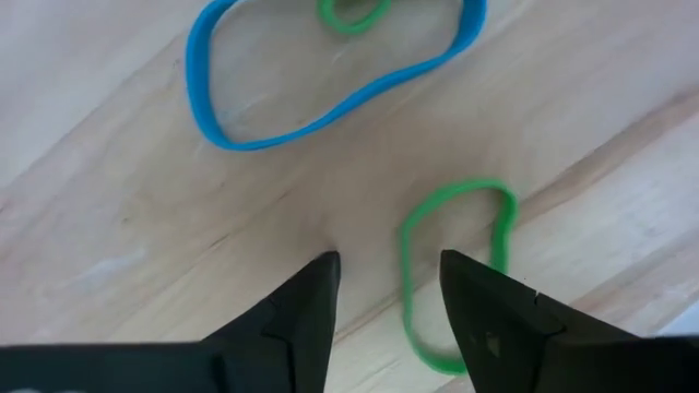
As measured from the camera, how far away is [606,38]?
0.08 metres

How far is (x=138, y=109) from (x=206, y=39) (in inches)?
0.91

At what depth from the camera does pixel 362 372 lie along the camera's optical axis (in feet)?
0.39

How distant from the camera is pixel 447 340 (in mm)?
116

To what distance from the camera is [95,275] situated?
9.7cm

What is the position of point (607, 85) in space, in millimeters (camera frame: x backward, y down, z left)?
(-87, -29, -64)

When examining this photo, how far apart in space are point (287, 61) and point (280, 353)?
61mm

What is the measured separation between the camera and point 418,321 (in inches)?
4.40

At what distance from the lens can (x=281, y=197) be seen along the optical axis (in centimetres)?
9.2

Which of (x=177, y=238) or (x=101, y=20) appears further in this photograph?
(x=177, y=238)

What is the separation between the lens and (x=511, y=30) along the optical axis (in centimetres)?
8.1

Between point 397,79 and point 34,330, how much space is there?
0.409 feet

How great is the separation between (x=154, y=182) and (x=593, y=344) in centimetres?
9.5

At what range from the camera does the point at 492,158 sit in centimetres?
9.3

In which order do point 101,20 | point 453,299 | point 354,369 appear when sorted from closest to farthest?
point 101,20 < point 453,299 < point 354,369

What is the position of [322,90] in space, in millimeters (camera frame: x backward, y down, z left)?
(-83, -26, 7)

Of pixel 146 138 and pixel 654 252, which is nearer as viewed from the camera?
pixel 146 138
